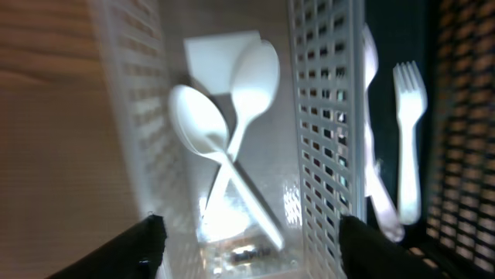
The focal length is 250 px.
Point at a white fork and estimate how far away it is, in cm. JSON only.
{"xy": [411, 99], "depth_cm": 23.0}
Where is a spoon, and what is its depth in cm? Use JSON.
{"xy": [198, 121], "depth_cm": 20.8}
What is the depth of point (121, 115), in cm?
21.0
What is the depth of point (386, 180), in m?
0.247
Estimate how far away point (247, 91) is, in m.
0.212
